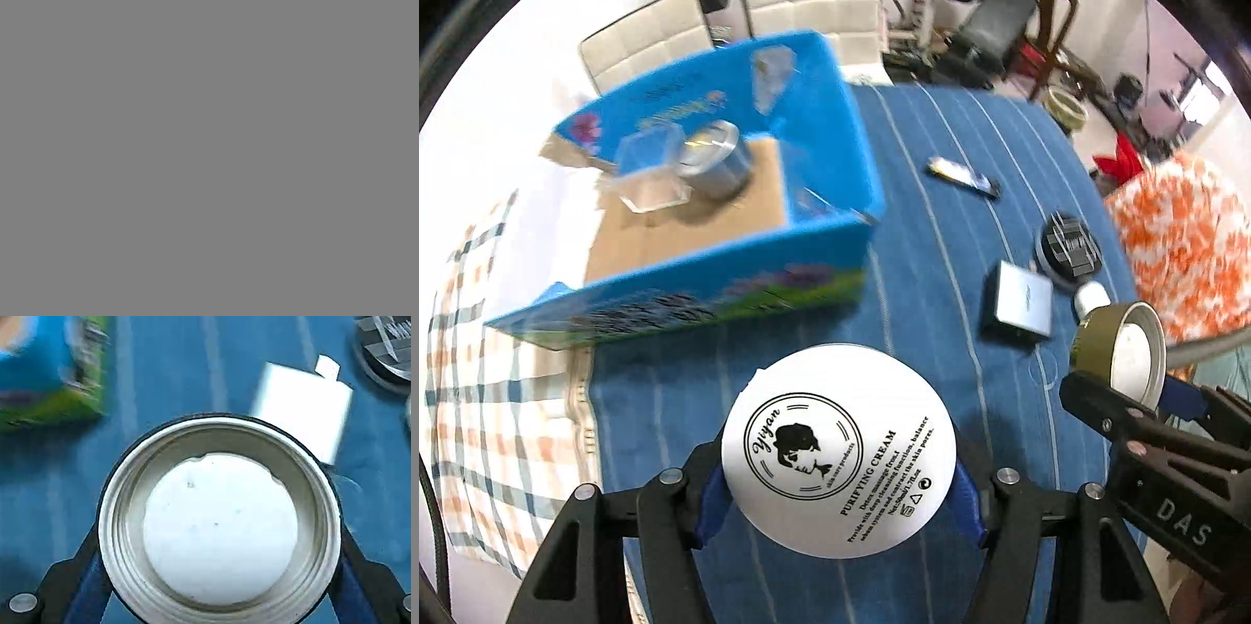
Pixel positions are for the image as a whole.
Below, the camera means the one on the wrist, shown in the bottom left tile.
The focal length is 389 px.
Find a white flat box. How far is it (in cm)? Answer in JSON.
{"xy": [304, 402], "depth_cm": 22.5}
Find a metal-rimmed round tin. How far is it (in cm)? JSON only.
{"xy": [219, 531], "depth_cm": 9.5}
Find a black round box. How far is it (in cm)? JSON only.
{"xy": [408, 339], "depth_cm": 22.5}
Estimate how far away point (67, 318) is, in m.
0.204
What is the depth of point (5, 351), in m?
0.161
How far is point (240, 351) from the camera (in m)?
0.267
